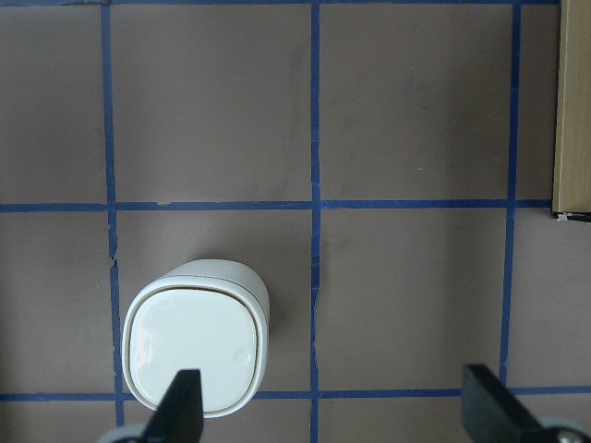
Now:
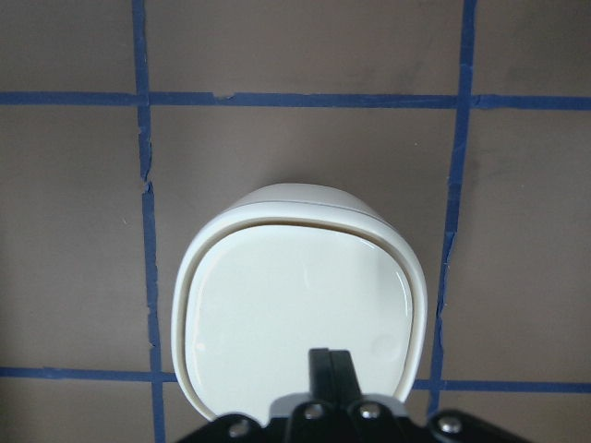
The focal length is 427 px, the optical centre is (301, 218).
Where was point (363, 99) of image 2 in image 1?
[253, 204]
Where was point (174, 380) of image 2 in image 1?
[131, 398]
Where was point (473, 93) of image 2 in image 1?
[321, 199]
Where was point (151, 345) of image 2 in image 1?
[115, 373]
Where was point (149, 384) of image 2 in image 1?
[113, 402]
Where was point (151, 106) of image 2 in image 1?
[117, 211]
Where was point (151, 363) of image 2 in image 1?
[115, 386]
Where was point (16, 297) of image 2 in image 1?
[19, 342]
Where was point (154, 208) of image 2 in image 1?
[118, 277]
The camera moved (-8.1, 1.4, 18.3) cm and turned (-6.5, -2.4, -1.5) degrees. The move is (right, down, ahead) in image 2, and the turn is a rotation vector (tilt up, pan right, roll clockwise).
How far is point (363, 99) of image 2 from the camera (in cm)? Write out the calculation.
In image 1: (253, 204)
Lens distortion: small
Without the rotation = (253, 204) rotated by (6.5, 2.4, 1.5) degrees = (272, 154)
Disparity in x = 272 - 363 = -91 px
Pixels from centre = 272 - 301 = -29 px
Depth = (focal length · move right - pixels from centre · move ahead) / disparity = (427 · (-8.1) - (-29) · 18.3) / (-91) = (-3458.7 - (-530.7)) / (-91) = -2928 / (-91) = 32.2 cm
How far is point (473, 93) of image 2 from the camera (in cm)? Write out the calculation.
In image 1: (321, 199)
Lens distortion: small
Without the rotation = (321, 199) rotated by (6.5, 2.4, 1.5) degrees = (340, 151)
Disparity in x = 340 - 473 = -133 px
Pixels from centre = 340 - 301 = 39 px
Depth = (focal length · move right - pixels from centre · move ahead) / disparity = (427 · (-8.1) - 39 · 18.3) / (-133) = (-3458.7 - 713.7) / (-133) = -4172.4 / (-133) = 31.4 cm
